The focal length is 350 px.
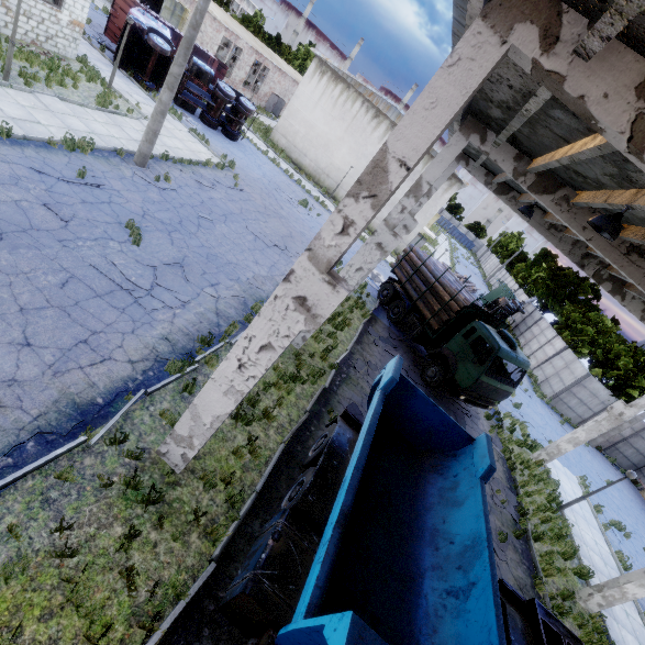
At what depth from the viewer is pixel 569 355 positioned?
1220 inches

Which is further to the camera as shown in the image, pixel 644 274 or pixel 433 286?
pixel 433 286

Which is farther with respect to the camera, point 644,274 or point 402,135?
point 644,274

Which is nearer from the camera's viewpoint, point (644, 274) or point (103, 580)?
point (103, 580)

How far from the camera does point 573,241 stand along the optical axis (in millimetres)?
14409

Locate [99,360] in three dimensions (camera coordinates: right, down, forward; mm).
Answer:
(-4561, 783, 7090)

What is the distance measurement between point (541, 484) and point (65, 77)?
93.5ft

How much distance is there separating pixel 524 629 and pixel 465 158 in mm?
15078

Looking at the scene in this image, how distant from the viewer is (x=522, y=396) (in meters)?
25.4

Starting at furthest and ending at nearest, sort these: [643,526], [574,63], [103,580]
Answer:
1. [643,526]
2. [103,580]
3. [574,63]

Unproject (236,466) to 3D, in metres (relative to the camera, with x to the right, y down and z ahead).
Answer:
(-1.81, 3.03, 7.35)

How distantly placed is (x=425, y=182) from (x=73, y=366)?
8974mm

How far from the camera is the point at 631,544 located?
18170mm

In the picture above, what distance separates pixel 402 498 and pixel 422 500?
483 mm

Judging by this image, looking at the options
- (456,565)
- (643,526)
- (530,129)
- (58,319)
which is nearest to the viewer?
(456,565)

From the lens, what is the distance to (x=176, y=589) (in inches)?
199

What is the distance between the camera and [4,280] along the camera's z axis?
7.04 metres

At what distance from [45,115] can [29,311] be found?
9.81m

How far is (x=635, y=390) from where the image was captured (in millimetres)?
26531

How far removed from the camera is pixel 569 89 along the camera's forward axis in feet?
10.2

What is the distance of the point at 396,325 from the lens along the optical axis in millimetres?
19294

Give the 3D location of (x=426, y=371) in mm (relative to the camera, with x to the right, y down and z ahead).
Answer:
(4817, 2285, 16348)

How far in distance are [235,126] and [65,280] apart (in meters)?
21.7
